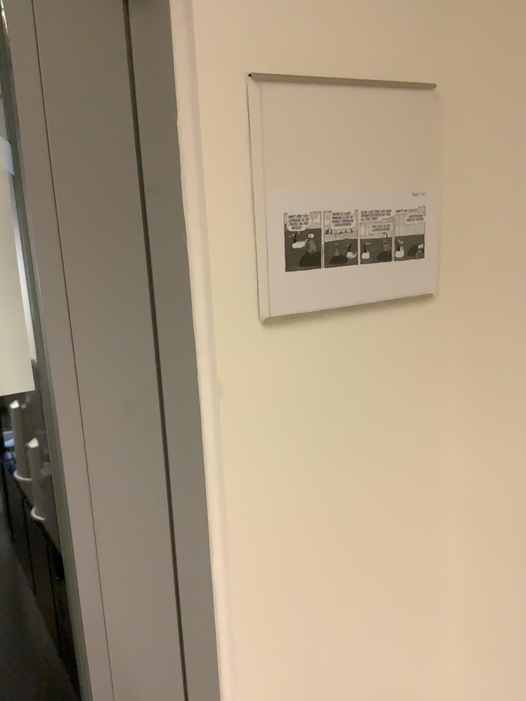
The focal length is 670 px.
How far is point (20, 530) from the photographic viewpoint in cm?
287

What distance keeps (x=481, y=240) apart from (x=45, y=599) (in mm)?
2446

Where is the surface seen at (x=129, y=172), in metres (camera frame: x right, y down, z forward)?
(-0.11, -0.15, 0.56)

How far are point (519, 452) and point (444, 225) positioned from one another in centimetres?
26

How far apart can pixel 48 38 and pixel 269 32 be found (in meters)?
0.19

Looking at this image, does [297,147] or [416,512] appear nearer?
[297,147]

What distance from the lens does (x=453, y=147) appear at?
2.31ft

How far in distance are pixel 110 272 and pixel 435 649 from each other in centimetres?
62

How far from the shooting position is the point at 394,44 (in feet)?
2.13

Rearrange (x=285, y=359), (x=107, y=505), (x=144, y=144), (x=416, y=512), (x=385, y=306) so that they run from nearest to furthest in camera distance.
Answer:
(x=144, y=144) → (x=107, y=505) → (x=285, y=359) → (x=385, y=306) → (x=416, y=512)

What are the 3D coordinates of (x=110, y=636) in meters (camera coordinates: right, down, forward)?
(-0.14, 0.27, 0.63)

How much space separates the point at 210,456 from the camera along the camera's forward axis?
2.11 feet

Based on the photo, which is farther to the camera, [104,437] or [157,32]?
[104,437]

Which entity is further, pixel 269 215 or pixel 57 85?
pixel 269 215

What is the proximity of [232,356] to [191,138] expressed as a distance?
0.19 meters

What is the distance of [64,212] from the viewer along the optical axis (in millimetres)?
544

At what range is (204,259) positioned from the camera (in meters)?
0.59

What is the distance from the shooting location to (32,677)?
2369 millimetres

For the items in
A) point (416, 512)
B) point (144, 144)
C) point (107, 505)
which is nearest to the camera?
point (144, 144)

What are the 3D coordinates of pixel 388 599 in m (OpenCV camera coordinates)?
(0.15, 0.29, 0.78)

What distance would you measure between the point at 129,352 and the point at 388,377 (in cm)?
28

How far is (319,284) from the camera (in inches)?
25.4

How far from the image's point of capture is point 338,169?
64 cm
